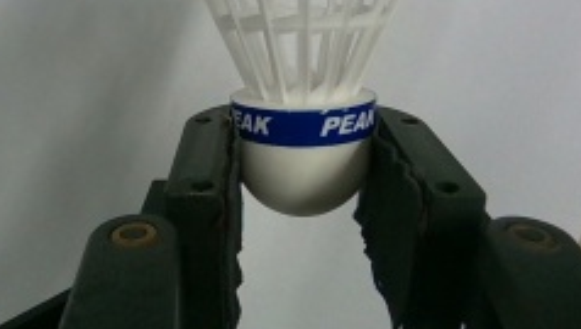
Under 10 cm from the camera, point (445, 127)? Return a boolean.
false
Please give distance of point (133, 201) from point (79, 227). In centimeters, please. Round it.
2 cm
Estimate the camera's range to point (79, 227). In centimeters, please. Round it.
18 cm
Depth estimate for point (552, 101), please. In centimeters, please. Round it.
21 cm
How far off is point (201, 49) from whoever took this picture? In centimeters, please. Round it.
18 cm
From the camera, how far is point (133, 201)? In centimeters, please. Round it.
18 cm
